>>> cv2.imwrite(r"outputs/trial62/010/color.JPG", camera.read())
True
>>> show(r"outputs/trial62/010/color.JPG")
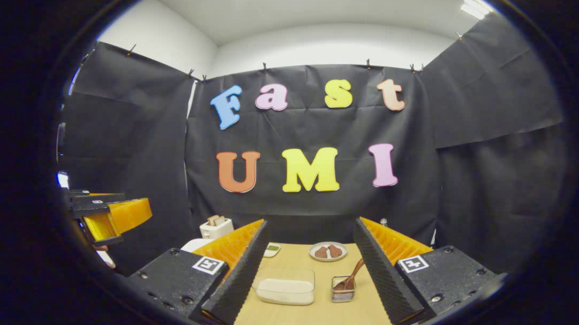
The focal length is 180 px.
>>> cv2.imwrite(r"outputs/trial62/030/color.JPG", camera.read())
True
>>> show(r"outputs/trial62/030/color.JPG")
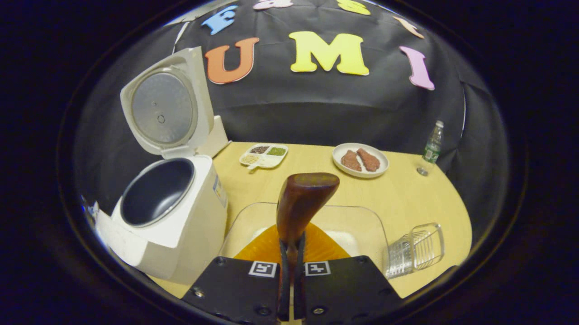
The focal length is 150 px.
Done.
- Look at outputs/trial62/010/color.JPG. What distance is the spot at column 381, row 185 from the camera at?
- approx. 38.1 inches
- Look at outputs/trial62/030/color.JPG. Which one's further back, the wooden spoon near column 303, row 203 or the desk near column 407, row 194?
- the desk
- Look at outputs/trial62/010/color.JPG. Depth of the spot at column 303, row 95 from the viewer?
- approx. 46.2 inches
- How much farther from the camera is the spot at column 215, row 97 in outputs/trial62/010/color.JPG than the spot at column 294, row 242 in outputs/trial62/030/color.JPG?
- 41.3 inches
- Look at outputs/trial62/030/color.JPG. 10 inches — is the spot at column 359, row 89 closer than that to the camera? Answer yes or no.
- no
